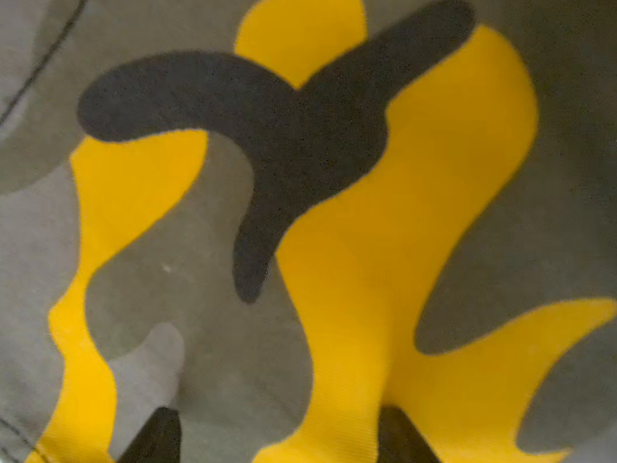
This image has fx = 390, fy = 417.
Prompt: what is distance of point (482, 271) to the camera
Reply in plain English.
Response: Looks like 0.087 m.

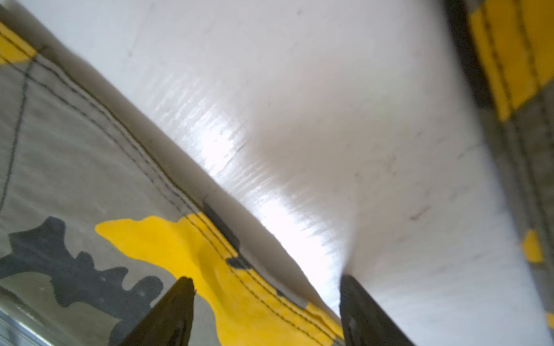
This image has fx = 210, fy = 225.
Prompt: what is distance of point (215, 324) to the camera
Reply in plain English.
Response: Looks like 0.119 m.

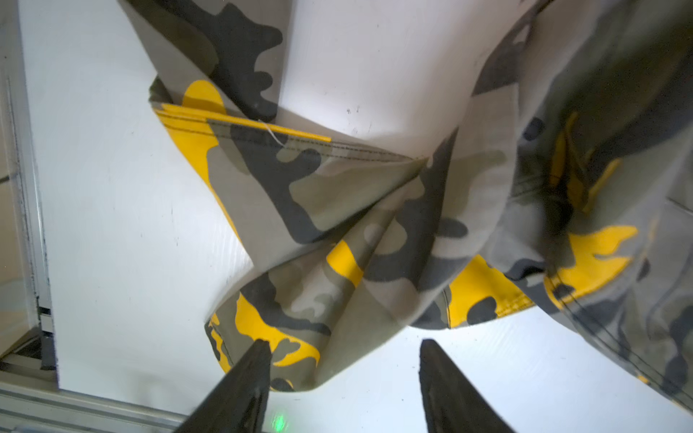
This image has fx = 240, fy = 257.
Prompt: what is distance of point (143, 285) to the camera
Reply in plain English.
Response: Looks like 0.219 m.

